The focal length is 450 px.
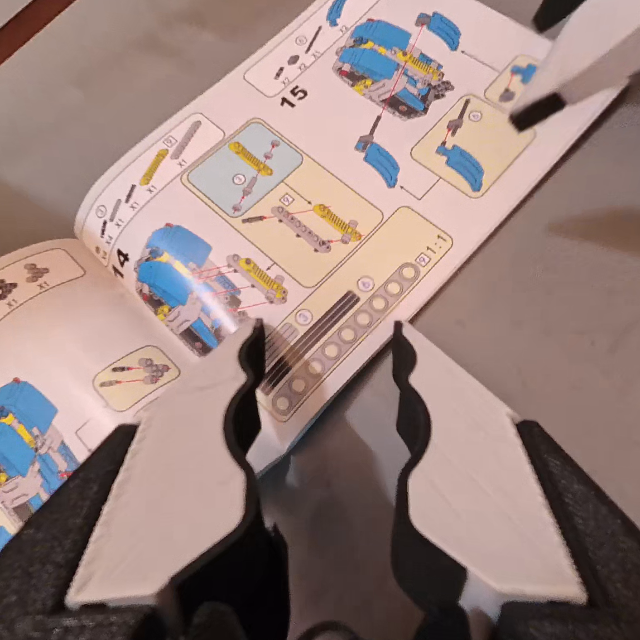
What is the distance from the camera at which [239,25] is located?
223 mm

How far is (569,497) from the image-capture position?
0.07 m

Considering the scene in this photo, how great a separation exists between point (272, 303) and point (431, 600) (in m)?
0.11

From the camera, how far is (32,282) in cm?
17.0

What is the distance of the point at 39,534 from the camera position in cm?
6.8

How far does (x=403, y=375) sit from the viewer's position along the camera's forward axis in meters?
0.13

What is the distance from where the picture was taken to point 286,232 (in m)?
0.17

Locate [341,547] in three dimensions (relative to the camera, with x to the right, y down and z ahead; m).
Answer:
(0.007, 0.074, 0.138)

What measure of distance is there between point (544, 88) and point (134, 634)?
144 millimetres

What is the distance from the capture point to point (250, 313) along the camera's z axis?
0.16m

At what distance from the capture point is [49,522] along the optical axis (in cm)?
7.0

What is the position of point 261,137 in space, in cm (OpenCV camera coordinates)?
(-2.2, -7.0, 18.9)

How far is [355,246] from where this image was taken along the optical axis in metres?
0.17

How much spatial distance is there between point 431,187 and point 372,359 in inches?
2.67

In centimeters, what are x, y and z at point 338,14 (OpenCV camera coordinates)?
(0.9, -13.0, 21.1)
